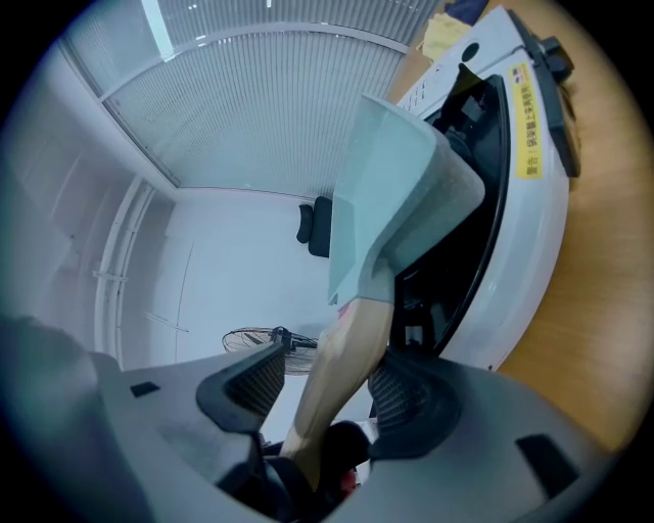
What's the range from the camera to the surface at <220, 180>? 987 millimeters
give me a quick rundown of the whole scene A gripper is holding a wooden handle with a pale blue-green scoop-shaped head, next to a white and black machine on a wood-look table. Behind it there's a white floor with a fan and a dark chair-like item, plus a ribbed glass partition. The view is a round fisheye with dark corners.
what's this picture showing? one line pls A fisheye view of a gripper holding a pale scoop-like tool by its wooden handle beside a white and black machine on a table.
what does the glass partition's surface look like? It's covered in fine parallel ribbed lines.
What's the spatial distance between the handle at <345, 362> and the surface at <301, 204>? 1256 millimeters
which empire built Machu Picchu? The Inca Empire
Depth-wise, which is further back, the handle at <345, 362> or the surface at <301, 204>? The surface at <301, 204>
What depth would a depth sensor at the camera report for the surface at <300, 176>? 931 millimeters
